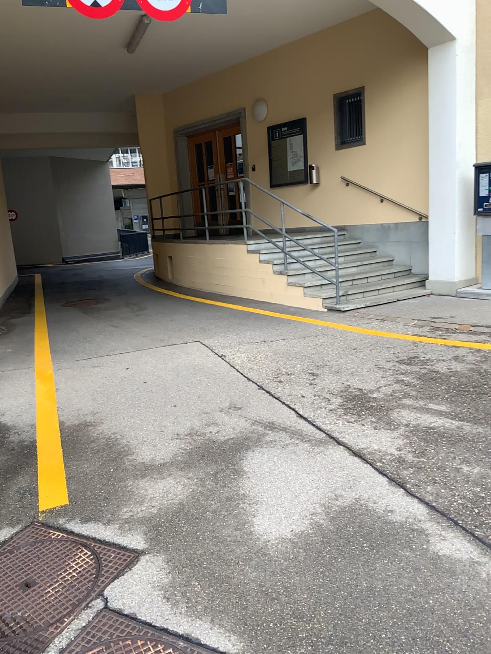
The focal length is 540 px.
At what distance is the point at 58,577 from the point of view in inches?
93.8

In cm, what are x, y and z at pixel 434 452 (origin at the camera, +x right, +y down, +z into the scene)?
(113, 79, 322)

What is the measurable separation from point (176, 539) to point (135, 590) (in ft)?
1.17

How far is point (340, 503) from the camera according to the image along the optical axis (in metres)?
2.79

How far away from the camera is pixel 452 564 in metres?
2.28

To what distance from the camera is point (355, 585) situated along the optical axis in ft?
7.23

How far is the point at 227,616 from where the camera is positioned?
209cm

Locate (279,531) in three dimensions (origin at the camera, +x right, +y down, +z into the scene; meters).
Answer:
(0.16, 1.01, 2.59)

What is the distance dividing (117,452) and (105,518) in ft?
2.42

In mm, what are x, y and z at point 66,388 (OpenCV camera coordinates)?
(-1538, 593, 4699)

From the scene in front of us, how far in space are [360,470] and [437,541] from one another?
70 cm

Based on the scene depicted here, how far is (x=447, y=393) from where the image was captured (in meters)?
4.11

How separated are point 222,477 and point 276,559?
0.78 metres

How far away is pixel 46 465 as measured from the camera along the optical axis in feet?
9.25

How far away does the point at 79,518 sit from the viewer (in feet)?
9.20

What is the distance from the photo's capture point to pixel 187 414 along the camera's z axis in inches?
159

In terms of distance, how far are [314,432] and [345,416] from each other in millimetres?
321
